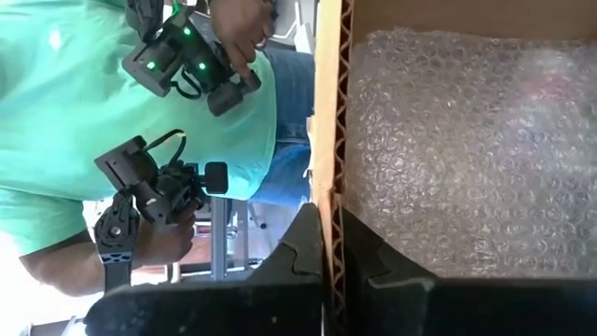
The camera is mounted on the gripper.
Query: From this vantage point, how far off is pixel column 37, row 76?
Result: 478 millimeters.
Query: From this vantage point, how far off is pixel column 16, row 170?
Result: 485 millimeters.
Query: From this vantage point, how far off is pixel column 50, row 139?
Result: 494 millimeters.
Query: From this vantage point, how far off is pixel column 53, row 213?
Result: 521 millimeters.
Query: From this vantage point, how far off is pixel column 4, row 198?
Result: 490 millimeters.
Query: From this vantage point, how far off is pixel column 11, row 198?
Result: 495 millimeters.
